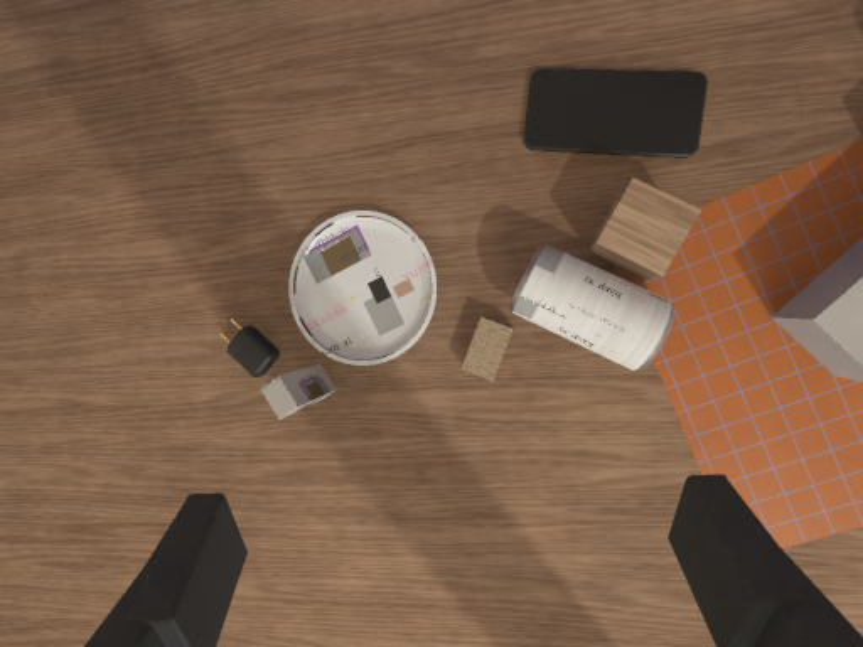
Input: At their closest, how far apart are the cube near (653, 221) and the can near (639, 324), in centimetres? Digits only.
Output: 1.2
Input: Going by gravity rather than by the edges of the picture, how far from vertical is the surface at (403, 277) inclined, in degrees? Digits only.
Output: 90
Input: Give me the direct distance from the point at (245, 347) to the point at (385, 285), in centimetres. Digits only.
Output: 15.5
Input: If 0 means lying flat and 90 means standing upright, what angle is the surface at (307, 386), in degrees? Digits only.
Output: 90
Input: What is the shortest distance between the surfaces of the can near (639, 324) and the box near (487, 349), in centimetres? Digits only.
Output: 1.4
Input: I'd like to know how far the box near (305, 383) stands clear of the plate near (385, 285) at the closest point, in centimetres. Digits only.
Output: 1.4
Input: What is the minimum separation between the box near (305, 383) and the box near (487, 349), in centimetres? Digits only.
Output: 13.3
